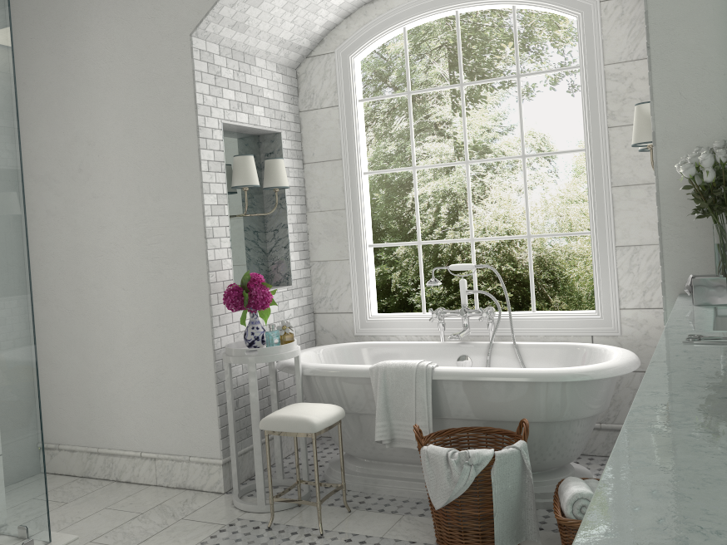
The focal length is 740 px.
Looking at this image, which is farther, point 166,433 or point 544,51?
point 544,51

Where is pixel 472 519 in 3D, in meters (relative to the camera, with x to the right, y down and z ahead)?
(0.49, 1.11, 3.38)

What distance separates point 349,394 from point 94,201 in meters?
2.08

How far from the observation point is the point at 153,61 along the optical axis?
4.44 meters

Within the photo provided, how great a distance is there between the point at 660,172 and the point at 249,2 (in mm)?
2587

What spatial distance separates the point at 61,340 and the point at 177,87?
74.9 inches

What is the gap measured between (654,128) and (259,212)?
2.83m

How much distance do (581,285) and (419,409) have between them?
627cm

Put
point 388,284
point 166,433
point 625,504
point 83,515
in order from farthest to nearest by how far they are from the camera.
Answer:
1. point 388,284
2. point 166,433
3. point 83,515
4. point 625,504

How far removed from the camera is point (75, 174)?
479 centimetres

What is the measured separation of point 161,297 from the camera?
4557 millimetres

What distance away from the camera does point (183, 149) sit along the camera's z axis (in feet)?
14.4

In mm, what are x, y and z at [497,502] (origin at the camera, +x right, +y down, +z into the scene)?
(586, 1009, 3287)

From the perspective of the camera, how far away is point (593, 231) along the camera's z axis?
4.58 metres

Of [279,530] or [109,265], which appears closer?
[279,530]

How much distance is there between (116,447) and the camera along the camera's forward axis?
15.8 feet

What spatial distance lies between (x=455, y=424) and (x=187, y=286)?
178 centimetres

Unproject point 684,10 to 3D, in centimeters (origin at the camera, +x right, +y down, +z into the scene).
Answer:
(140, -114, 317)

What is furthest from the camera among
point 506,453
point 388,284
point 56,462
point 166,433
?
point 388,284

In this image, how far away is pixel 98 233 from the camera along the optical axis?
4741 mm

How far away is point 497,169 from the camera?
32.7 feet

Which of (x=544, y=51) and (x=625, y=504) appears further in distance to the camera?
(x=544, y=51)

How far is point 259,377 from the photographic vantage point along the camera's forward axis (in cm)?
483
